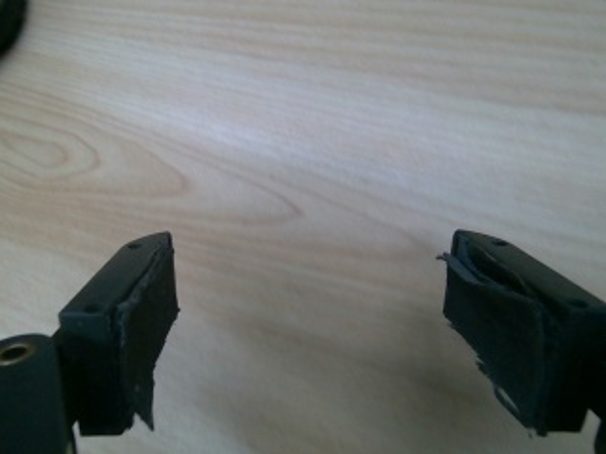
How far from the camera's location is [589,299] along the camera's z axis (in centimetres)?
6.9

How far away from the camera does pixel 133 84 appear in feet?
0.50

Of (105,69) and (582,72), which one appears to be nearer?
(582,72)

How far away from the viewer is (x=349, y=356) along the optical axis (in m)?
0.12

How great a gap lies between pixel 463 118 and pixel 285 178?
0.195 feet

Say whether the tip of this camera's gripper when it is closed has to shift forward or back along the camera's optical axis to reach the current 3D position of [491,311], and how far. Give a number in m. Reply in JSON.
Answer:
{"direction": "back", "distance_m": 0.030}

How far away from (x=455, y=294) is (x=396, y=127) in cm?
6.3

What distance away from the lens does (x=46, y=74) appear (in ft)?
0.52

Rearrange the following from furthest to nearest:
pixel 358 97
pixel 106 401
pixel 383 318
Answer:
pixel 358 97 > pixel 383 318 > pixel 106 401

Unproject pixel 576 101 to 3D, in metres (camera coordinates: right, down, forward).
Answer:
(0.084, -0.039, 0.132)

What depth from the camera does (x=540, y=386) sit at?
0.236ft

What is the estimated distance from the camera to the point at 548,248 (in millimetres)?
119

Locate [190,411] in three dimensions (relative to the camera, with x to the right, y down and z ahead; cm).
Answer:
(-3.2, 5.2, 11.4)

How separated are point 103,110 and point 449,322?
0.457 feet

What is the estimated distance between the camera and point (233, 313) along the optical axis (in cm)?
12.2

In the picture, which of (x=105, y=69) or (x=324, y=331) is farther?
(x=105, y=69)

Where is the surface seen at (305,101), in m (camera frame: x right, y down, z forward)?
(0.001, -0.043, 0.142)

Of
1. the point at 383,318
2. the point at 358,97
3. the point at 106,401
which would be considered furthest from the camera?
the point at 358,97

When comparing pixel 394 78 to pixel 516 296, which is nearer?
pixel 516 296

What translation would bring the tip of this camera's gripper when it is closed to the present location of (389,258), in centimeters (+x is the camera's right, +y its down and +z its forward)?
(2.4, 0.1, 1.0)

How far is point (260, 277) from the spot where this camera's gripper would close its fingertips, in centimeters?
2.0

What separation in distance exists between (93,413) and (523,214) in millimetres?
119

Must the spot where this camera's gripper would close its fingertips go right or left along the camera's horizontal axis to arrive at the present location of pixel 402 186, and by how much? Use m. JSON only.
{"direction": "right", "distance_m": 0.029}

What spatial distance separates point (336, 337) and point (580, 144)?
92 mm

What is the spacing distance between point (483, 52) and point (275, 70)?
70mm

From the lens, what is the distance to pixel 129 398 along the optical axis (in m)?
0.07

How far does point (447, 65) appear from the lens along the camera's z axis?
14.0 centimetres
